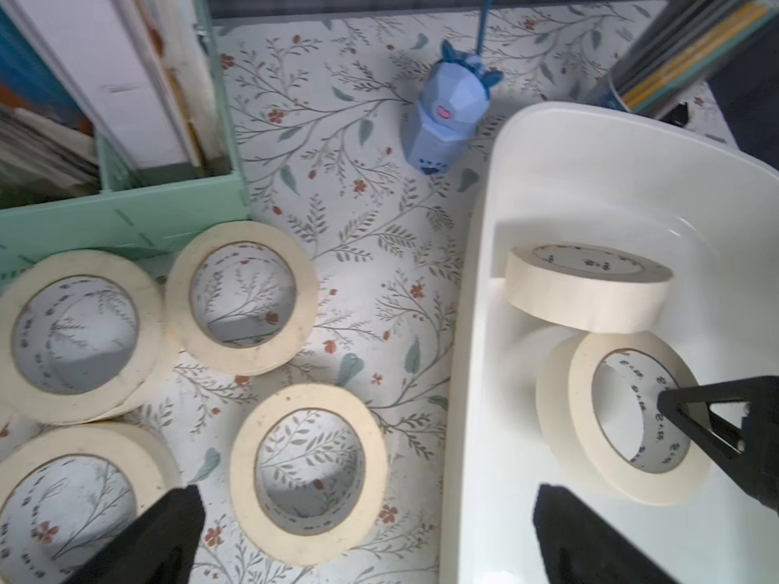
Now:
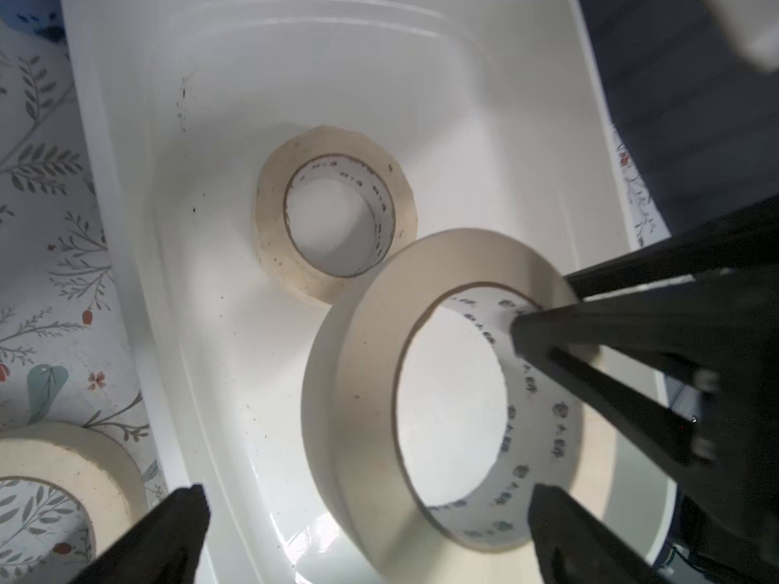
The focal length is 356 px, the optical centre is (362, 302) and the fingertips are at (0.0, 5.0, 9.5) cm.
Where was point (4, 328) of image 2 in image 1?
[343, 322]
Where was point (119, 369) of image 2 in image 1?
[391, 378]
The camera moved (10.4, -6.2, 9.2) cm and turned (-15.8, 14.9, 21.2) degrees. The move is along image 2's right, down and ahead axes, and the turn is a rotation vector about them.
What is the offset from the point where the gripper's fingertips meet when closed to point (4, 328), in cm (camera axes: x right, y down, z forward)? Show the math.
In image 1: (343, 322)
Lens distortion: small
Corrected for the turn = (343, 322) rotated by (15.8, -14.9, -21.2) degrees = (237, 247)
Parallax in x = 237 − 4 = 233 px
Pixels from centre = 237 − 362 = -125 px
Depth = (focal length × move right − pixels from centre × move ahead) / parallax = (356 × 10.4 − (-125) × 9.2) / 233 = (3702.4 − (-1150)) / 233 = 4852.4 / 233 = 20.8 cm
Right of the camera = (x − centre x) × depth / focal length = (4 − 362) × 20.8 / 356 = -20.9 cm
Down from the camera = (y − centre y) × depth / focal length = (328 − 302) × 20.8 / 356 = 1.5 cm
From the fingertips = (right, down, depth) − fingertips = (-20.9, 1.5, 20.8) − (0.0, 5.0, 9.5) = (-20.9, -3.5, 11.3) cm
Between the fingers? no
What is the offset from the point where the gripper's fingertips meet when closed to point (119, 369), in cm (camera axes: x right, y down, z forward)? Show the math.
In image 1: (391, 378)
Lens distortion: small
Corrected for the turn = (391, 378) rotated by (15.8, -14.9, -21.2) degrees = (307, 282)
Parallax in x = 307 − 119 = 188 px
Pixels from centre = 307 − 362 = -55 px
Depth = (focal length × move right − pixels from centre × move ahead) / parallax = (356 × 10.4 − (-55) × 9.2) / 188 = (3702.4 − (-506)) / 188 = 4208.4 / 188 = 22.4 cm
Right of the camera ≈ -15.4 cm
Down from the camera ≈ 3.9 cm
From the fingertips = (right, down, depth) − fingertips = (-15.4, 3.9, 22.4) − (0.0, 5.0, 9.5) = (-15.4, -1.1, 12.9) cm
Between the fingers? no
